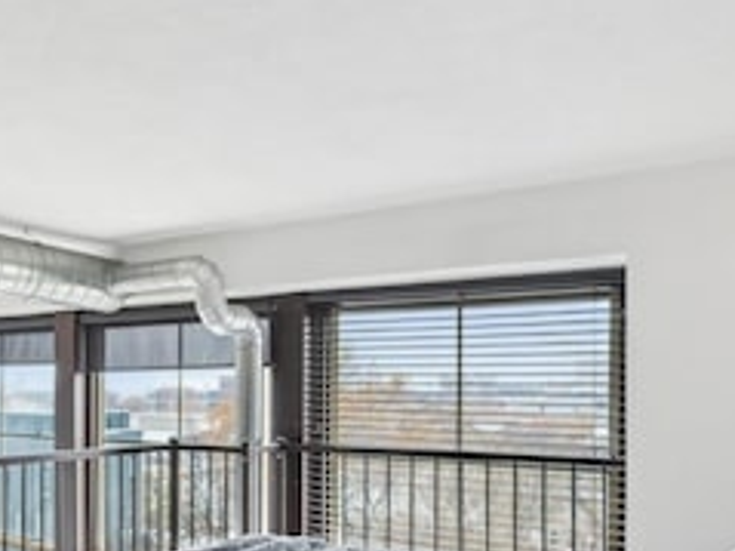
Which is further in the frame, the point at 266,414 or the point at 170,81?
the point at 266,414

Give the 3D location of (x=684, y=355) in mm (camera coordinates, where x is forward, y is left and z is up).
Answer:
(3594, -1125, -335)

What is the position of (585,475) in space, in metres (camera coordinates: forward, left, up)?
(3.86, -0.88, -0.87)

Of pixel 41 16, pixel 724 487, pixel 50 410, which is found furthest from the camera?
pixel 50 410

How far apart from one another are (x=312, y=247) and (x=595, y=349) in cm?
133

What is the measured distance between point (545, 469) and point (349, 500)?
3.02ft

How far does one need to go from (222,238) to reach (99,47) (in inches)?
94.8

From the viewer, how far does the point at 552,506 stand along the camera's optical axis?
3919 millimetres

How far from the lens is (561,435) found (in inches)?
154

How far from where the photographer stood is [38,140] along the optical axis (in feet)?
9.01

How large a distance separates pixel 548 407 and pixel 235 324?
147cm

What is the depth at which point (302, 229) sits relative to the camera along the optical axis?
14.1ft

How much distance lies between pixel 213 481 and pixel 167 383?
2.39ft

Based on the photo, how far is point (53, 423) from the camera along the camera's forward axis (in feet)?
16.0

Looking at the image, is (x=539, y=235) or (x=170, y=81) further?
(x=539, y=235)

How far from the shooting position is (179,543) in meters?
4.08

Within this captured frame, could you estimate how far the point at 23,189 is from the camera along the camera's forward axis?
3351 millimetres

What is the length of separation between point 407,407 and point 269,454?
0.72 meters

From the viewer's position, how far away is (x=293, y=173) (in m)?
3.39

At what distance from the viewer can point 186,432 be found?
4.64 meters

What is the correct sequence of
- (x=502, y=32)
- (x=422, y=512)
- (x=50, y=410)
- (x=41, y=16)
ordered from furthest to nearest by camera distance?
(x=50, y=410) → (x=422, y=512) → (x=502, y=32) → (x=41, y=16)

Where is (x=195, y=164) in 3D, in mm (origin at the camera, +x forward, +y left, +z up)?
(3170, 658, 413)

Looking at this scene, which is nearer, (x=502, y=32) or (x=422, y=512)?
(x=502, y=32)
